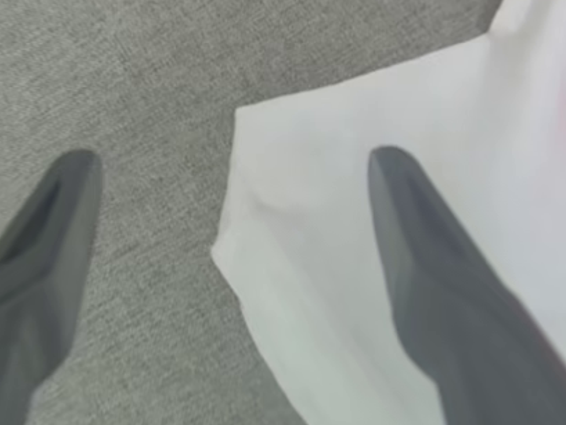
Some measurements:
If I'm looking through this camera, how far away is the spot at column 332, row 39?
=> 17.7 centimeters
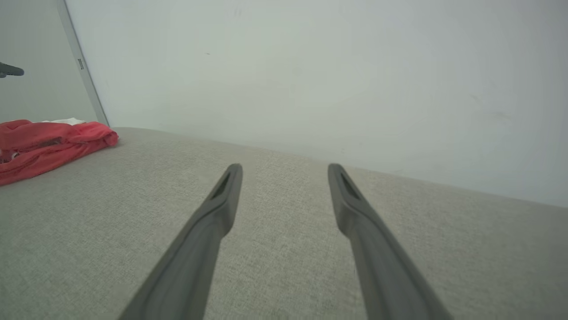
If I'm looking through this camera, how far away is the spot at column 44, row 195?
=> 26.9 centimeters
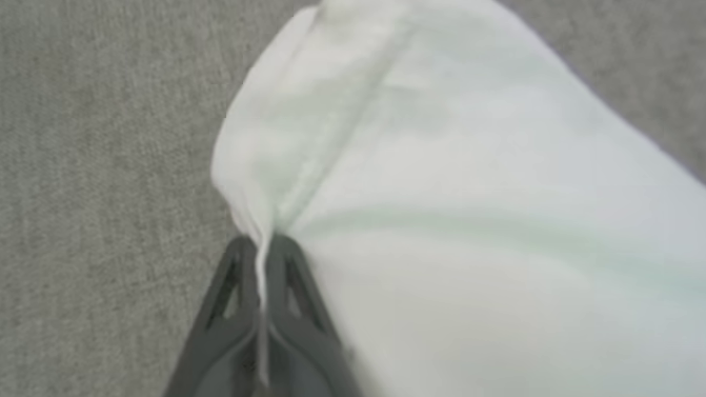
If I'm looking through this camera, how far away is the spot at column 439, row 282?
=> 9.8 centimeters
